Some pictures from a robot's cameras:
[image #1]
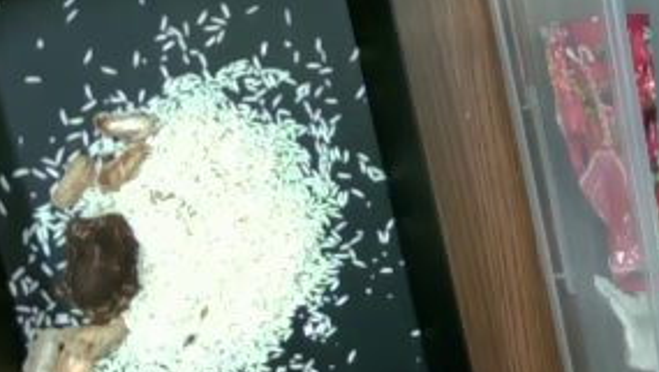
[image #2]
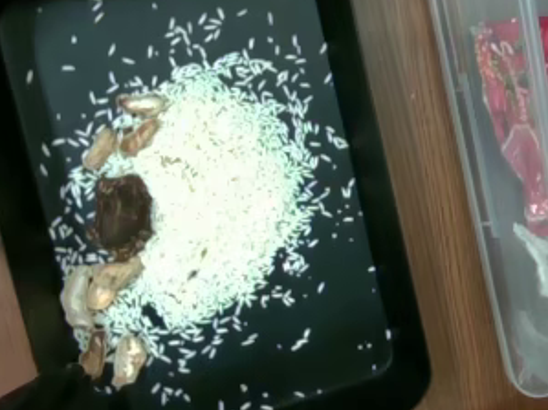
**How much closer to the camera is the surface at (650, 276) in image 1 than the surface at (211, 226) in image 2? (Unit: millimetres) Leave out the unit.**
80

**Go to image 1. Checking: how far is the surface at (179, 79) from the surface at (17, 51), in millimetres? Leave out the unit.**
65

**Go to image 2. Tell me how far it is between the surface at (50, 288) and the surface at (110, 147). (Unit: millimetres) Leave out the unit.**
79

